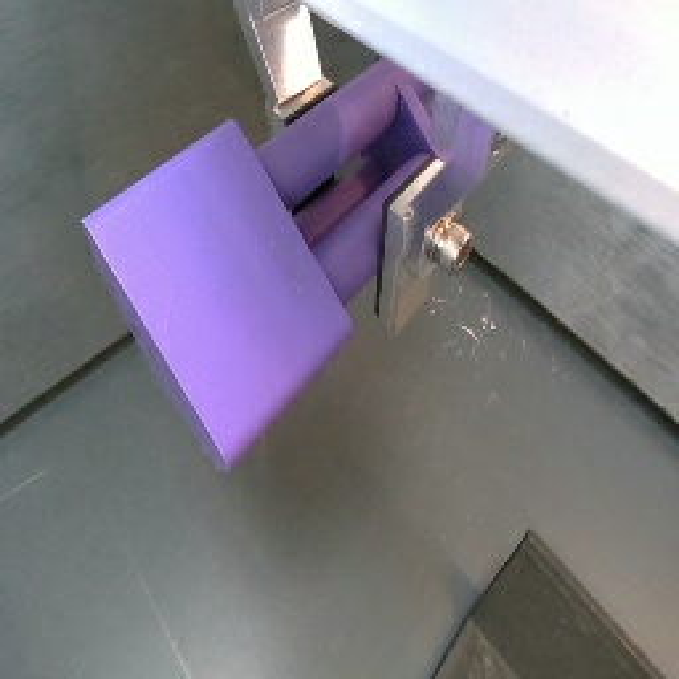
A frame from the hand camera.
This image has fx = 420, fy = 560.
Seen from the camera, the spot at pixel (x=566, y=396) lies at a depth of 25 cm.
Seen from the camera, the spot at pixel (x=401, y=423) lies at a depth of 23 cm.
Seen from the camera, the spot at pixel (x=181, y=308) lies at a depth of 9 cm.
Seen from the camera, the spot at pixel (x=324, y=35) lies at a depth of 30 cm.
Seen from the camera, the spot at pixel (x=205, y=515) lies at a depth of 20 cm.
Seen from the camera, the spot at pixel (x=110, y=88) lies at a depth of 23 cm.
